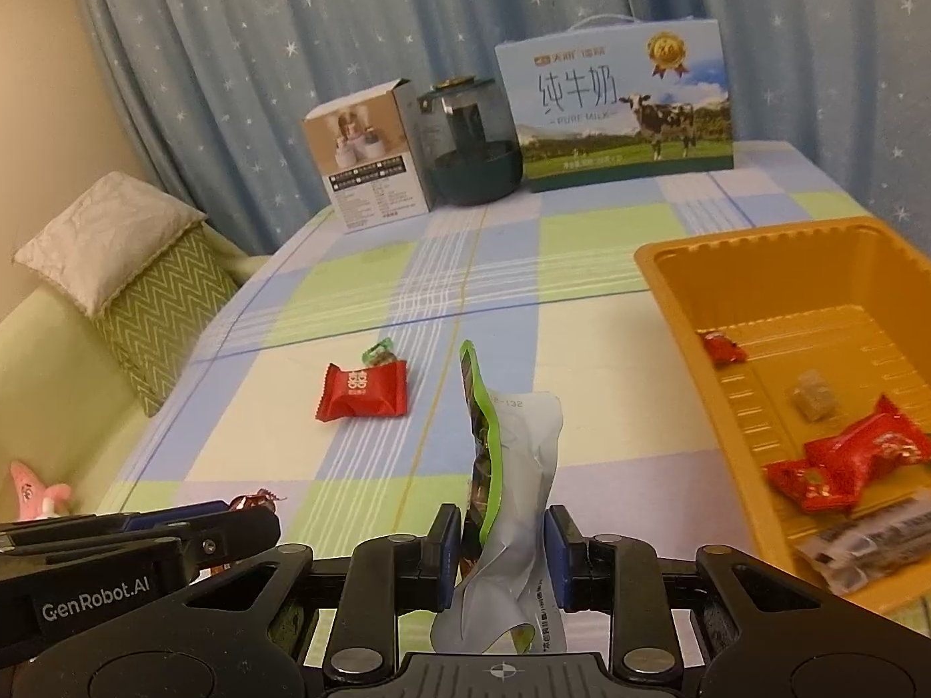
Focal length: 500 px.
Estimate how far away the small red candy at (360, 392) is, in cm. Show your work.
True span ≈ 3.4 cm
Opposite edges: (359, 369), (362, 416)
Span in the image = √((362 − 359)² + (416 − 369)²) = 47 px
Depth = focal length × true span / span in the image = 500 × 3.4 / 47 = 36.2 cm
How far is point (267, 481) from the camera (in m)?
0.344
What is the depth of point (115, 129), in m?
1.087
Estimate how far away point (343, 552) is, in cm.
28.3
